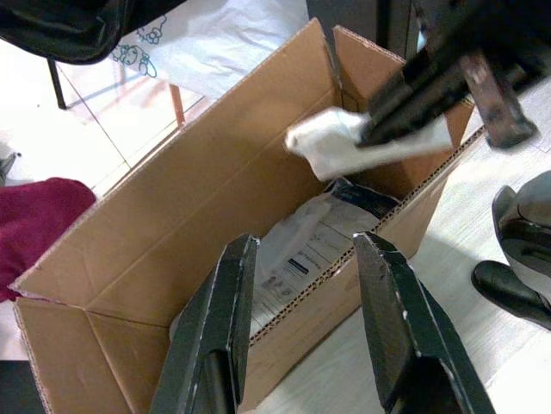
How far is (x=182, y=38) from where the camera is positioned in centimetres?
59.8

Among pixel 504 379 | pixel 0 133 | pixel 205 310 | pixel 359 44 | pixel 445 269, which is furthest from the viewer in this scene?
pixel 0 133

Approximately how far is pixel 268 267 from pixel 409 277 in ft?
1.51

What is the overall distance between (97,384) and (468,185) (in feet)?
2.15

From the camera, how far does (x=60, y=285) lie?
359 mm

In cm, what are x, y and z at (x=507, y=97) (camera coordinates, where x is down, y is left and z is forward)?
(-4.0, -8.5, 12.9)

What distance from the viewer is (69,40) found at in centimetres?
50.6

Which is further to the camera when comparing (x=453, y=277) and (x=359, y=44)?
(x=453, y=277)

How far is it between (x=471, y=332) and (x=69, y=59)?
2.415 ft

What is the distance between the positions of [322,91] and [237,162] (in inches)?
5.35

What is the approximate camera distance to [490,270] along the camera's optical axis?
0.57 metres

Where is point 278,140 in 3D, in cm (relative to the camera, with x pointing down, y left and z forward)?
(-8.0, 0.0, 43.4)

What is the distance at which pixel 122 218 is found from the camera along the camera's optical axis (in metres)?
0.36

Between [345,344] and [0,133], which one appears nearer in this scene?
[345,344]

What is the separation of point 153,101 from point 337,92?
0.73 metres

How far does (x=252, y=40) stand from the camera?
0.61 metres

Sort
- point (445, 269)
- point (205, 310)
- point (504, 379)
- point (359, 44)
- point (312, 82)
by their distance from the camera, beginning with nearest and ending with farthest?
point (205, 310) → point (359, 44) → point (312, 82) → point (504, 379) → point (445, 269)

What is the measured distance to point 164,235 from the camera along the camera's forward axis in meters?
0.41

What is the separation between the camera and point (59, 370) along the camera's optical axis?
0.992 ft

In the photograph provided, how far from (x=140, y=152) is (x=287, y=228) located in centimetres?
56.9

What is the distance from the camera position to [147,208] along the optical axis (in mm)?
373

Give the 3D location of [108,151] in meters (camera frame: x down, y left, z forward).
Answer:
(-0.148, 0.476, 0.976)

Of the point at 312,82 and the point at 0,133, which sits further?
the point at 0,133
